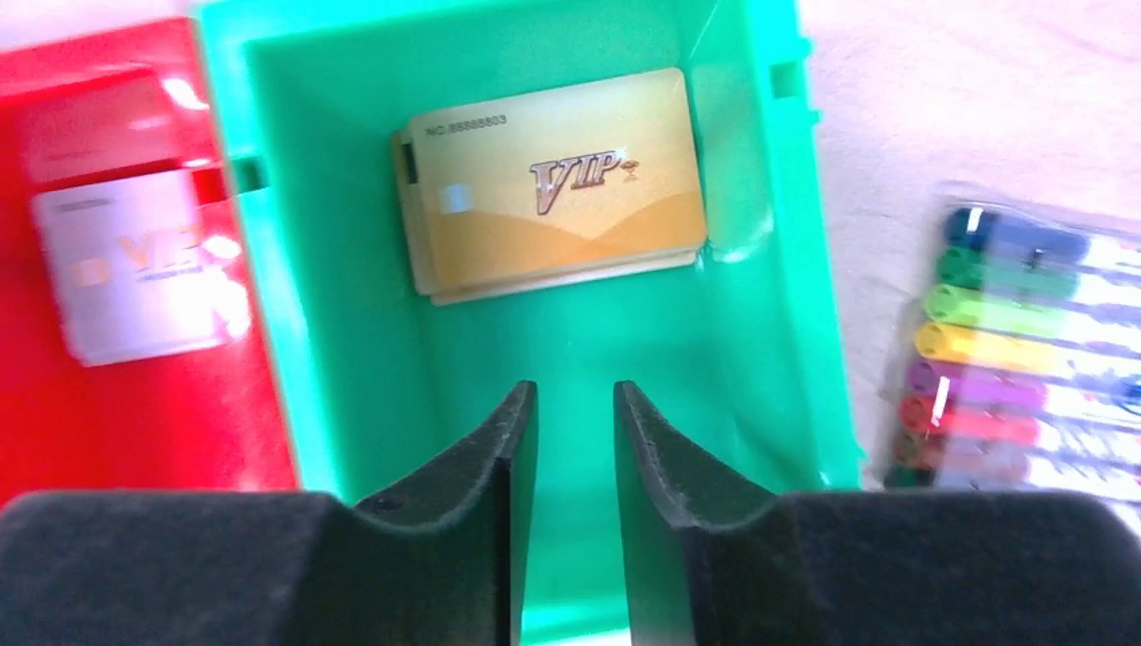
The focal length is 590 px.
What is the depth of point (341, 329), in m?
0.140
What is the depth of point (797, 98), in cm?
11.6
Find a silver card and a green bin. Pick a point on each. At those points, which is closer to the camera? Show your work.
Silver card: at (128, 263), depth ≈ 18.9 cm
Green bin: at (337, 350), depth ≈ 13.7 cm
Depths: 13.7 < 18.9
Closer to the camera: green bin
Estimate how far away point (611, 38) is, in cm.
15.1
